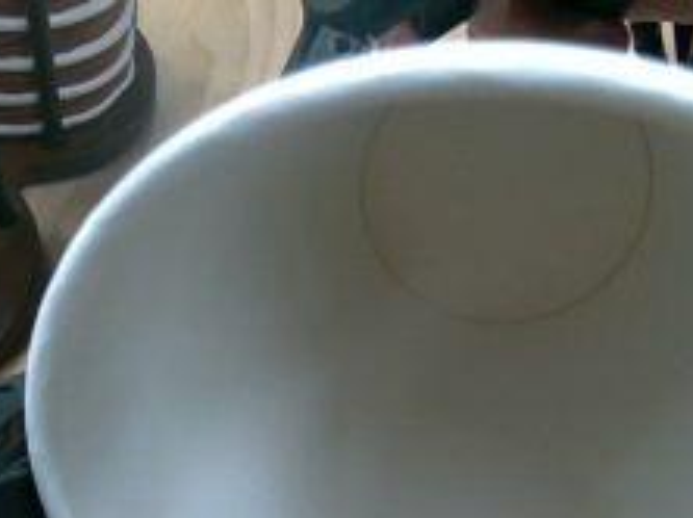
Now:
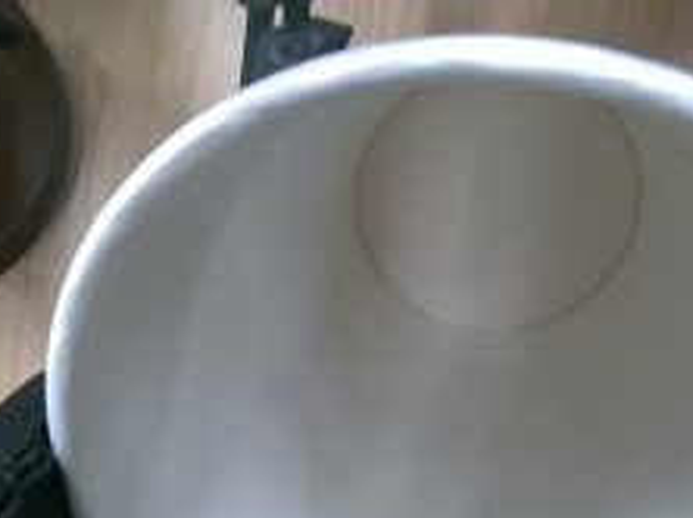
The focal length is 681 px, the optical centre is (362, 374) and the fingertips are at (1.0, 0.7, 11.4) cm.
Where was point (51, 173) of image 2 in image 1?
[13, 327]
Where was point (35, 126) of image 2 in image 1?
[10, 289]
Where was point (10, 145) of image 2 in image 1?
out of view
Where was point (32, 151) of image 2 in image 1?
[1, 307]
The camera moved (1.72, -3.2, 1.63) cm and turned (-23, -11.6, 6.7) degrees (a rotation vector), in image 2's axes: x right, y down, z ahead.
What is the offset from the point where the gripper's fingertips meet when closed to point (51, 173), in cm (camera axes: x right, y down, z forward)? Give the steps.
In image 1: (13, 327)
Lens distortion: small
Without the rotation = (13, 327) rotated by (23, 11.6, -6.7) degrees = (129, 81)
Parallax in y = 81 − 173 = -92 px
Pixels from centre = 81 − 374 = -293 px
Depth = (focal length × move down − pixels from centre × move ahead) ÷ parallax = (681 × (-3.2) − (-293) × 1.63) ÷ (-92) = (-2179.2 − (-477.59)) ÷ (-92) = -1701.61 ÷ (-92) = 18.5 cm
Right of the camera = (x − centre x) × depth ÷ focal length = (51 − 362) × 18.5 ÷ 681 = -8.4 cm
Down from the camera = (y − centre y) × depth ÷ focal length = (173 − 374) × 18.5 ÷ 681 = -5.5 cm
From the fingertips = (right, down, depth) − fingertips = (-8.4, -5.5, 18.5) − (1.0, 0.7, 11.4) = (-9.4, -6.2, 7.1) cm
Between the fingers? no
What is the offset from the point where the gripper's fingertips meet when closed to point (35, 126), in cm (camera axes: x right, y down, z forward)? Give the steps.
In image 1: (10, 289)
Lens distortion: small
Without the rotation = (10, 289) rotated by (23, 11.6, -6.7) degrees = (116, 39)
Parallax in y = 39 − 126 = -87 px
Pixels from centre = 39 − 374 = -335 px
Depth = (focal length × move down − pixels from centre × move ahead) ÷ parallax = (681 × (-3.2) − (-335) × 1.63) ÷ (-87) = (-2179.2 − (-546.05)) ÷ (-87) = -1633.15 ÷ (-87) = 18.8 cm
Right of the camera ≈ -9.1 cm
Down from the camera ≈ -6.9 cm
From the fingertips = (right, down, depth) − fingertips = (-9.1, -6.9, 18.8) − (1.0, 0.7, 11.4) = (-10.1, -7.6, 7.4) cm
Between the fingers? no
